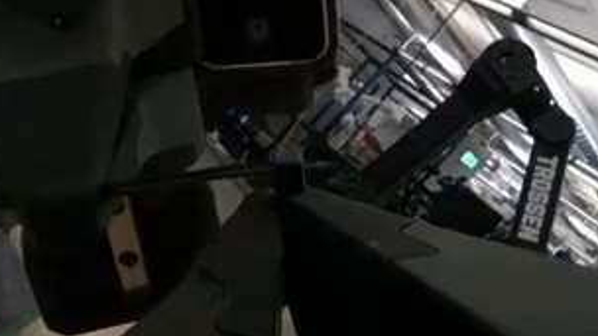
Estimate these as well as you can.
Prompt: Which is the more distant of point x=374, y=185 and point x=579, y=81? Answer in JSON.
Response: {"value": "point x=579, y=81"}

Prompt: I want to know how far point x=553, y=6 is from the camera. Answer in feet. Answer in JSON.
Response: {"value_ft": 15.2}

Prompt: Estimate depth: point x=591, y=6. Answer in feet. Answer in JSON.
Response: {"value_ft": 14.4}

Prompt: In three-dimensional space, how far apart are point x=553, y=6 and point x=132, y=221 in feet? Answer in JSON.
Response: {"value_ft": 16.2}

Prompt: So how far away from us is point x=579, y=97 in this picture in feet? Answer in JSON.
Response: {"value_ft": 16.1}

Prompt: How far away from the viewer does point x=506, y=14 sit in feet? Answer in JSON.
Response: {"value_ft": 15.2}

Prompt: What is the Euclidean distance between point x=579, y=97 and point x=374, y=185 in feet? Answer in JSON.
Response: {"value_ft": 15.0}

Prompt: Guess how far point x=132, y=221 is from the lens. Answer in feet. Answer in JSON.
Response: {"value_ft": 0.7}

